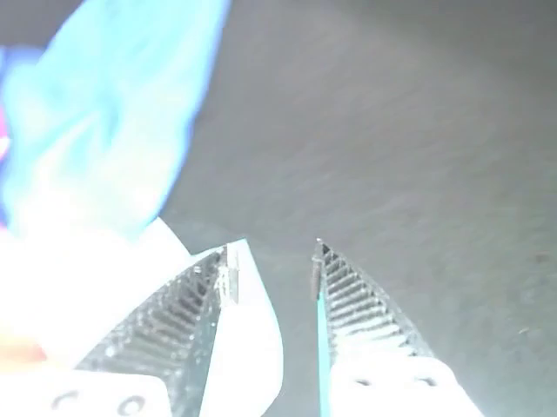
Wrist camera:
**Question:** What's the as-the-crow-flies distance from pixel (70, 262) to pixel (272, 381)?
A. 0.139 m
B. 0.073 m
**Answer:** A

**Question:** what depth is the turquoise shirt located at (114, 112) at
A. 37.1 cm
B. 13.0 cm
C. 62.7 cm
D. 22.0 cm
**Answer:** D

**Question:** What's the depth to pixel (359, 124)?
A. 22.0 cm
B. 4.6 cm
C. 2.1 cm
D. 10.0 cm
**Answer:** A

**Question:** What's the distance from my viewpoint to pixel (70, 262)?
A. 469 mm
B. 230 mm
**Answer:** B

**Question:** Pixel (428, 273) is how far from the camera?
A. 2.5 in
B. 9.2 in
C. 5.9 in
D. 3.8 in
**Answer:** B

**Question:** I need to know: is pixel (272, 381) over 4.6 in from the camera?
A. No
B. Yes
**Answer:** B

